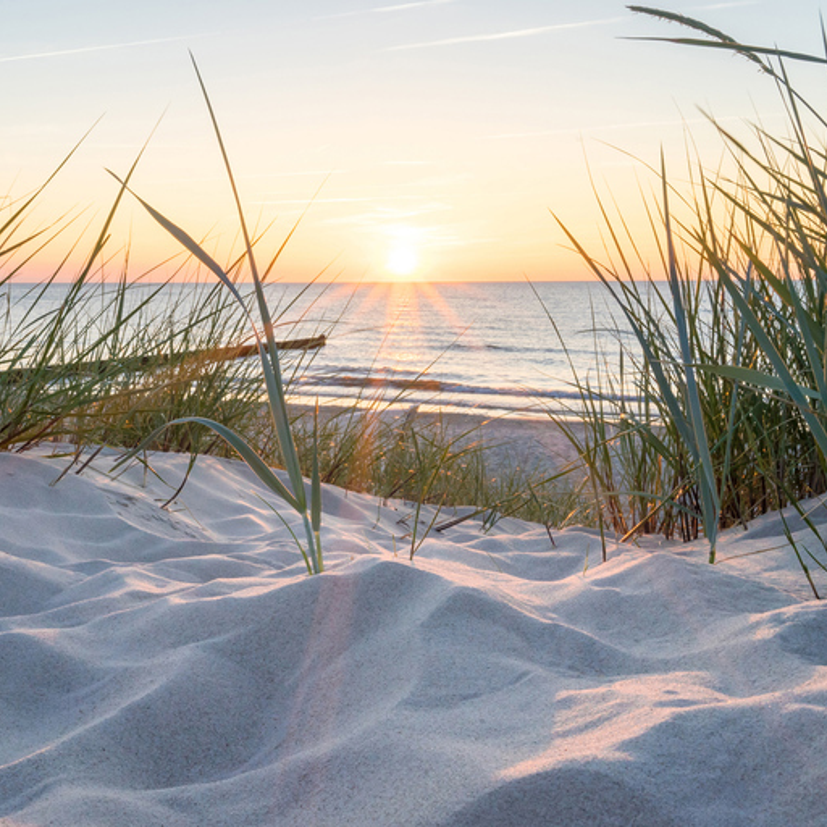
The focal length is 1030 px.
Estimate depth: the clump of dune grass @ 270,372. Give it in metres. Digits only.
1.066
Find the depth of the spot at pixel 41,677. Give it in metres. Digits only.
1.011
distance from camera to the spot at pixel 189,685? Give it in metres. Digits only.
0.989
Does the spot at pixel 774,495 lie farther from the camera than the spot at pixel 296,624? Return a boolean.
true
